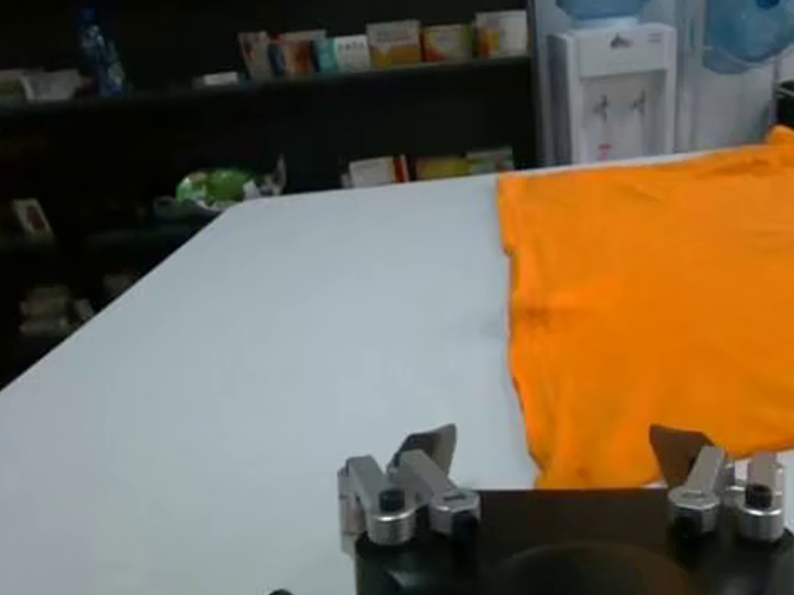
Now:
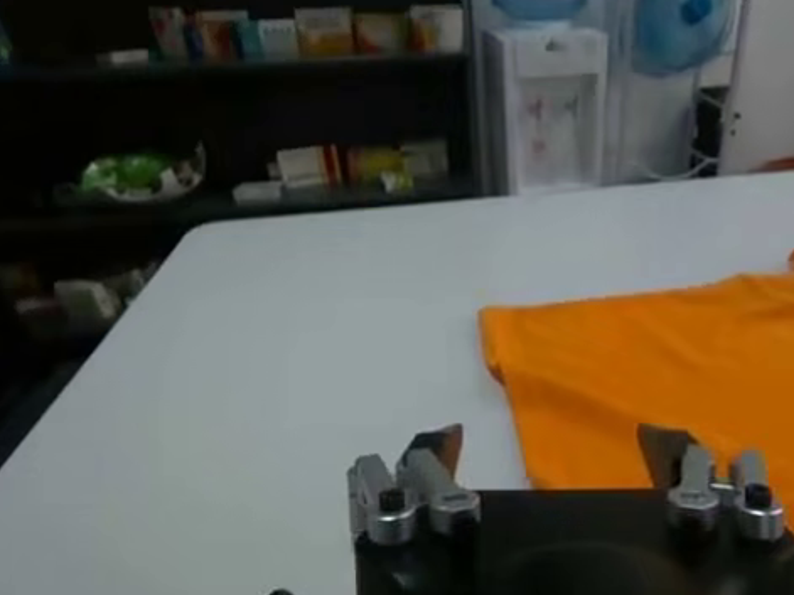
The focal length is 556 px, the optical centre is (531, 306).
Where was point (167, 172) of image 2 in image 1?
[250, 184]
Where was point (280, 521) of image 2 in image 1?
[239, 466]
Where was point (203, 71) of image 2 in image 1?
[281, 84]
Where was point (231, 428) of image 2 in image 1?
[218, 376]
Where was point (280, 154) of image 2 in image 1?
[352, 165]
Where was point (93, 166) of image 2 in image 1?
[187, 179]
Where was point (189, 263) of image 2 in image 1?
[224, 234]
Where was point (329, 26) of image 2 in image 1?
[399, 38]
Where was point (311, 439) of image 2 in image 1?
[295, 386]
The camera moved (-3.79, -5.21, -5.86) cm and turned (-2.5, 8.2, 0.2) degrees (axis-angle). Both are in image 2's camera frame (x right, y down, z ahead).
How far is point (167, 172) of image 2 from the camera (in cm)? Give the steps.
Match in image 1: (250, 184)
Lens distortion: small
With the camera's turn undone = (250, 184) rotated by (2.5, -8.2, -0.2) degrees = (137, 147)
Parallax in x = 137 − 167 = -30 px
Pixels from centre = 137 − 531 = -394 px
Depth = (focal length × move right − pixels from centre × move ahead) / parallax = (556 × (-3.79) − (-394) × (-5.86)) / (-30) = (-2107.24 − 2308.84) / (-30) = -4416.08 / (-30) = 147.2 cm
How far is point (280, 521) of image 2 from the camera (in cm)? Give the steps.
Match in image 1: (239, 466)
Lens distortion: small
With the camera's turn undone = (239, 466) rotated by (2.5, -8.2, -0.2) degrees = (134, 455)
Parallax in x = 134 − 280 = -146 px
Pixels from centre = 134 − 531 = -397 px
Depth = (focal length × move right − pixels from centre × move ahead) / parallax = (556 × (-3.79) − (-397) × (-5.86)) / (-146) = (-2107.24 − 2326.42) / (-146) = -4433.66 / (-146) = 30.4 cm
